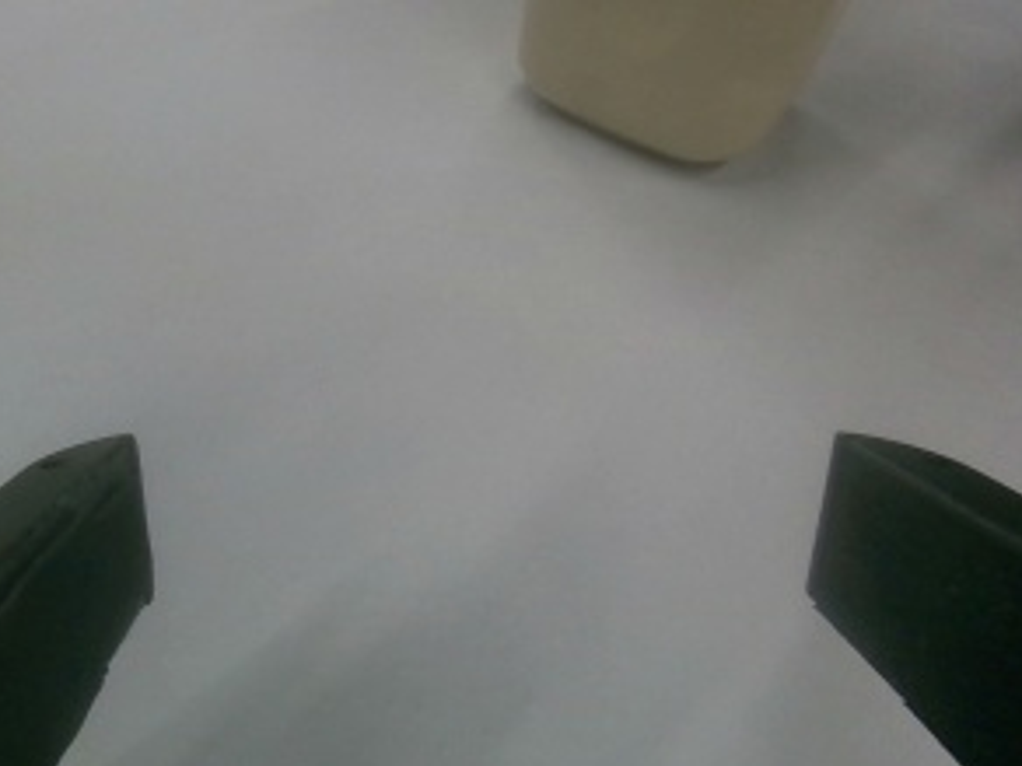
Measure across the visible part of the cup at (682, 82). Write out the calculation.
Real size: about 7.8 cm
Edge pixels: (526, 82), (803, 82)
Apparent size = 803 - 526 = 277 px
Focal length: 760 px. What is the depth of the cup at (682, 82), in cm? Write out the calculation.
Distance from the camera = focal length * real size / apparent size = 760 * 7.8 / 277 = 21.4 cm
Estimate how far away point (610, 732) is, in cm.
13.1
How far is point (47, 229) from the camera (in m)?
0.194
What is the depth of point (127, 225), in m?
0.197
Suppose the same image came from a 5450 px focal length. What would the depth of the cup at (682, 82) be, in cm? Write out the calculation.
Distance from the camera = focal length * real size / apparent size = 5450 * 7.8 / 277 = 153.5 cm
